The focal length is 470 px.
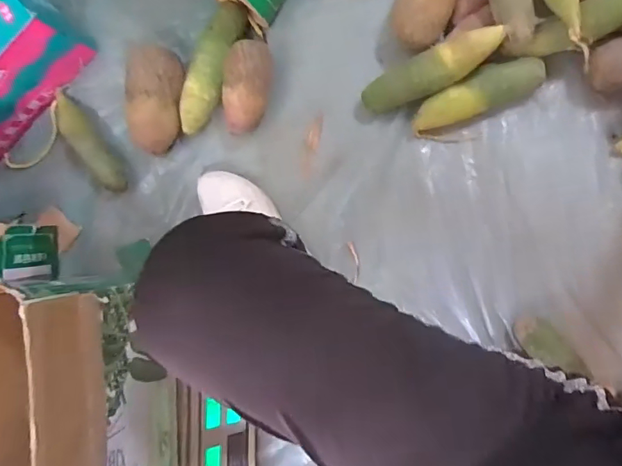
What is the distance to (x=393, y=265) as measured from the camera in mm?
714

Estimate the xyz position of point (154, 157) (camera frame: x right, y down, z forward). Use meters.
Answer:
(-0.254, -0.128, 0.782)

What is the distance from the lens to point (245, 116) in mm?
713

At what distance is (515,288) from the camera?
67.9 cm

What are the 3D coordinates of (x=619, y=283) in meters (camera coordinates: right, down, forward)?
(0.440, 0.070, 0.648)

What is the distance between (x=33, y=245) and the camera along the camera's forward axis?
2.512ft

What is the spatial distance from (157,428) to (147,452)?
0.03 m

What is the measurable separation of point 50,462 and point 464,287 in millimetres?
535

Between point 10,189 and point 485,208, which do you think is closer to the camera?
point 485,208

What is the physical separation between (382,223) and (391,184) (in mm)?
63

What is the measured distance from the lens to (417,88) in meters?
0.64

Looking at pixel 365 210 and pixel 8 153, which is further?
pixel 8 153

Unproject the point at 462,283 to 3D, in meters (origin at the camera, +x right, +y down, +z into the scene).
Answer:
(0.228, 0.073, 0.695)

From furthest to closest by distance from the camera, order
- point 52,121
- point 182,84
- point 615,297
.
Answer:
point 52,121, point 182,84, point 615,297

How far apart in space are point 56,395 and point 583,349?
2.119 feet

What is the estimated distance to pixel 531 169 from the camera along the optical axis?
0.67m

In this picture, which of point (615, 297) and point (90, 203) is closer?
point (615, 297)

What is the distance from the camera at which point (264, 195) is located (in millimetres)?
731

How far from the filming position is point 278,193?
2.421ft

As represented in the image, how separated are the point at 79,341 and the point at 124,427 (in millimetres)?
138

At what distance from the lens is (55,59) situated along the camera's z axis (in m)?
0.79

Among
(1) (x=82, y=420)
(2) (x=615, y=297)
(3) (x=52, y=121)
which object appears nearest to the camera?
(1) (x=82, y=420)

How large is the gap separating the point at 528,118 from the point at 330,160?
0.30m
